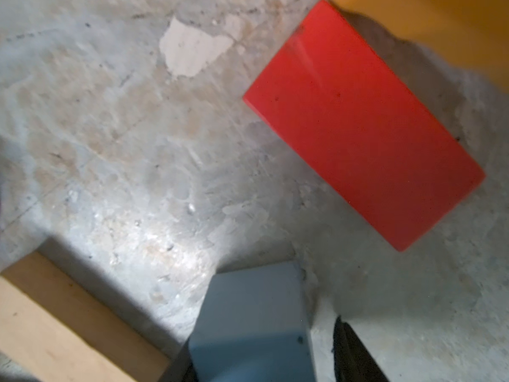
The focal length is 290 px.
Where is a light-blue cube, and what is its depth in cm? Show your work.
Pixel: (248, 342)
Edges: (190, 357), (310, 340)
Apparent size = sqrt((310 - 190)^2 + (357 - 340)^2) = 121 px
Actual size ≈ 3.1 cm
Distance = focal length * actual size / apparent size = 290 * 3.1 / 121 = 7.4 cm
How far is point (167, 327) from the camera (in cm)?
10.7
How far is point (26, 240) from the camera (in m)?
0.099
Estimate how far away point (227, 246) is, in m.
0.099
